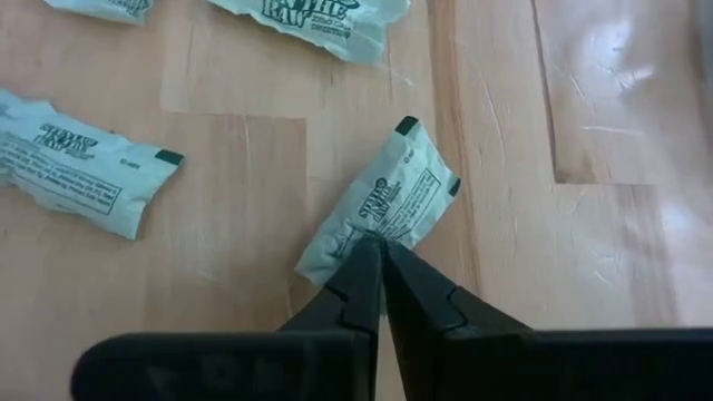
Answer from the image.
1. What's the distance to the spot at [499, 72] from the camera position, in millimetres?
~131 millimetres
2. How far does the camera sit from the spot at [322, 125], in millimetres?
~115 millimetres
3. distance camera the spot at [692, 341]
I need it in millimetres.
~36 millimetres
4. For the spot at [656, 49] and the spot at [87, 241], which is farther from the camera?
The spot at [656, 49]
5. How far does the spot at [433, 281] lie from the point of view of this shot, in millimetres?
~79 millimetres
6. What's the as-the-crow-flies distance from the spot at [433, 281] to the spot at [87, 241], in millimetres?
~91 millimetres
